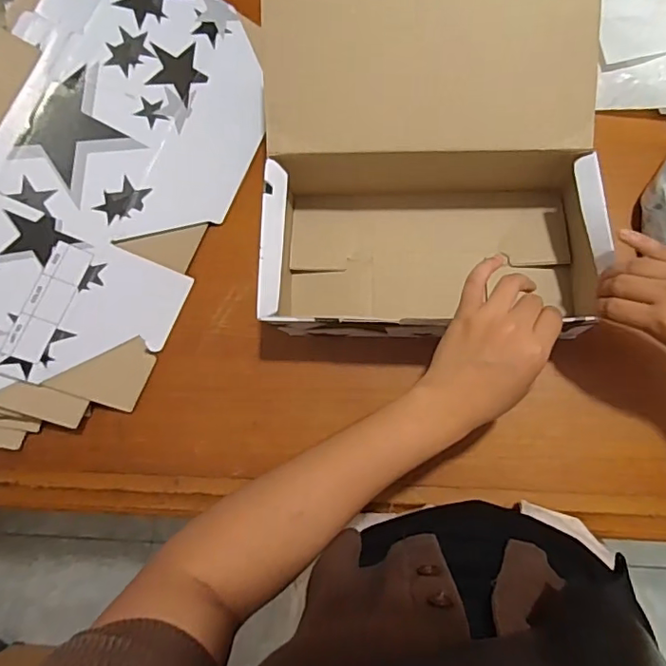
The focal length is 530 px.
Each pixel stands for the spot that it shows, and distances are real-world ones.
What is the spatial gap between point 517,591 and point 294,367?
0.286 meters

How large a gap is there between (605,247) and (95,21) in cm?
50.6

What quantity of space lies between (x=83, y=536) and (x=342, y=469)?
1099 mm

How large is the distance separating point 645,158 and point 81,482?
2.156 ft

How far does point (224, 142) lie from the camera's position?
55.5cm

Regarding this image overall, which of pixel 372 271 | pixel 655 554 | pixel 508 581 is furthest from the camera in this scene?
pixel 655 554

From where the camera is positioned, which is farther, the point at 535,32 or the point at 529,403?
the point at 529,403

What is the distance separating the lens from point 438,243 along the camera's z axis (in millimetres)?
524

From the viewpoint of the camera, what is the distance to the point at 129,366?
551 mm

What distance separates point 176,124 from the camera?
53.7cm

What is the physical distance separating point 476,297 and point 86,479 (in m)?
0.417

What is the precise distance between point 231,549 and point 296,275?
0.926 feet

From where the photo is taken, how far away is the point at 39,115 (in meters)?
0.494

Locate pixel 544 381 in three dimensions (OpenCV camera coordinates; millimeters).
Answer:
(197, 42, 476)

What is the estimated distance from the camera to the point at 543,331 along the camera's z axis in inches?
14.28

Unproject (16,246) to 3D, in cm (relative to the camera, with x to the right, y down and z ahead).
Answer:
(-27.7, -8.1, 50.2)

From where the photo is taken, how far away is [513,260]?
0.502 meters

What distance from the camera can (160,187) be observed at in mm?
539

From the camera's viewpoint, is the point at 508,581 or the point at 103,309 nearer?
the point at 508,581

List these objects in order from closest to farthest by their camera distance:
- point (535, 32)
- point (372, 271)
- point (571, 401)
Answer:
point (535, 32) < point (571, 401) < point (372, 271)

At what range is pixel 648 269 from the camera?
358 millimetres

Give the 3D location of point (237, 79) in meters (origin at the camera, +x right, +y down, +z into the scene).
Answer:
(-0.099, -0.270, 0.550)

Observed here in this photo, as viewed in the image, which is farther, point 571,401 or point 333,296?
point 333,296
